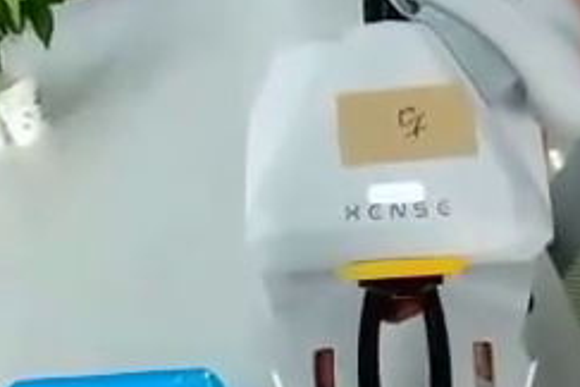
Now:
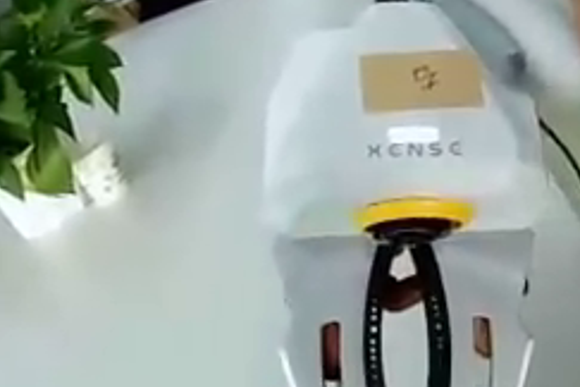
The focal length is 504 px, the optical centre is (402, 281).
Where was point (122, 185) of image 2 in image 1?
[43, 123]
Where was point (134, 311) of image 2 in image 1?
[19, 249]
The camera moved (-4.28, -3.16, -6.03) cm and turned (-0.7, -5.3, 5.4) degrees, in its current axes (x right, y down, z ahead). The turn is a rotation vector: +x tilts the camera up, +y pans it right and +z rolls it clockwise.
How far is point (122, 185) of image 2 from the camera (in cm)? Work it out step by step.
In image 1: (43, 123)
Lens distortion: too large to triangulate
Depth ≈ 58.7 cm
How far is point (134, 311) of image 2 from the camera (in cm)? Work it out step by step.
In image 1: (19, 249)
Lens distortion: too large to triangulate
Depth ≈ 42.9 cm
